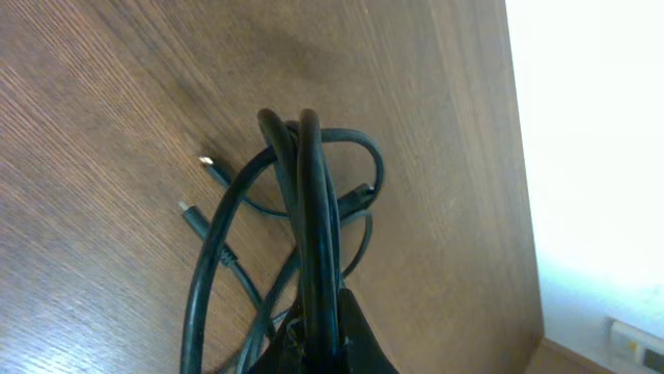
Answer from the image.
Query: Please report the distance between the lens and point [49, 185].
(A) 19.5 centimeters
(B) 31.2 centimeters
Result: A
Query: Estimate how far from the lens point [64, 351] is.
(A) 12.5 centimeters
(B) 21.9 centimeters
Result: B
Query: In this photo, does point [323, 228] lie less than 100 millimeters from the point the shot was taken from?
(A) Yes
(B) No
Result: A
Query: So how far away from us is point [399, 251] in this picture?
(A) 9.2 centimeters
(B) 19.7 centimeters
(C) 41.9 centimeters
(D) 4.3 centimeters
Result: C
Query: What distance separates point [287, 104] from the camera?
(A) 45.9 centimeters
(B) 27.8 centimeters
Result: B
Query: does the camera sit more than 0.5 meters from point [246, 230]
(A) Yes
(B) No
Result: B
